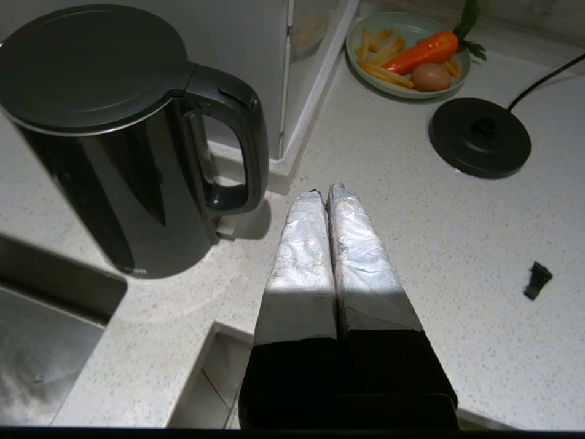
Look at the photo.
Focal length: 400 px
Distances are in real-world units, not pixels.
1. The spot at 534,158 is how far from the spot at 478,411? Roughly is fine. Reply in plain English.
In the real scene, the spot at 478,411 and the spot at 534,158 are separated by 37 cm, point to point.
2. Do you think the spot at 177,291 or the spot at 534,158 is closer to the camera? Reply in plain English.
Of the spot at 177,291 and the spot at 534,158, nearest the camera position is the spot at 177,291.
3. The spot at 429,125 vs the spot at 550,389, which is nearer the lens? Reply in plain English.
Of the spot at 429,125 and the spot at 550,389, the one in front from the camera's view is the spot at 550,389.
